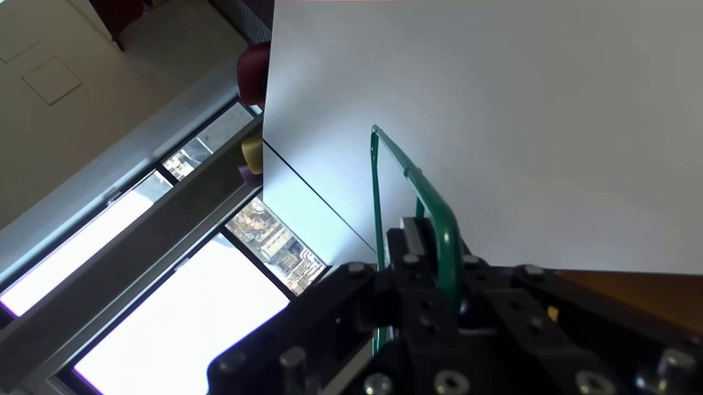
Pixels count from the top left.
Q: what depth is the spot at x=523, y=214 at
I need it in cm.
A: That's 66.7 centimetres.
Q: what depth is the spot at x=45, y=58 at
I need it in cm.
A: That's 244.4 centimetres.
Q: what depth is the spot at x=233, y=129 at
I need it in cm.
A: That's 354.4 centimetres.
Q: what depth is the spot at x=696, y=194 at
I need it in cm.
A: That's 41.7 centimetres.
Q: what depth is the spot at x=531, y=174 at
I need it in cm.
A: That's 57.8 centimetres.
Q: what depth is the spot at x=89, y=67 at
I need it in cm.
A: That's 251.2 centimetres.
